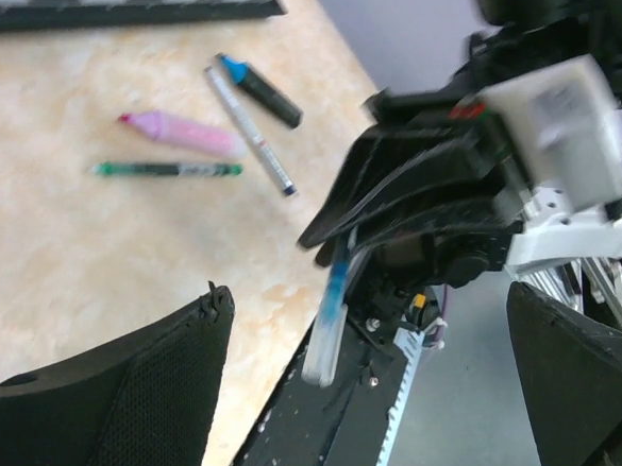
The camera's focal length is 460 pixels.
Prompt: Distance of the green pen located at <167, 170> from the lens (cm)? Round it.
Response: Looks like 35 centimeters.

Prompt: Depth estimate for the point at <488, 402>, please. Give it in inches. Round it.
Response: About 22 inches from the camera.

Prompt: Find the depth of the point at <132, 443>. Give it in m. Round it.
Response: The depth is 0.09 meters.

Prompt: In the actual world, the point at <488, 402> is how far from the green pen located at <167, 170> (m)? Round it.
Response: I'd say 0.46 meters.

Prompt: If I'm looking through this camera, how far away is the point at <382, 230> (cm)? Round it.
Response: The point at <382, 230> sits about 26 centimeters away.

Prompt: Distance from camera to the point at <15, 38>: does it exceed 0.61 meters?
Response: Nope

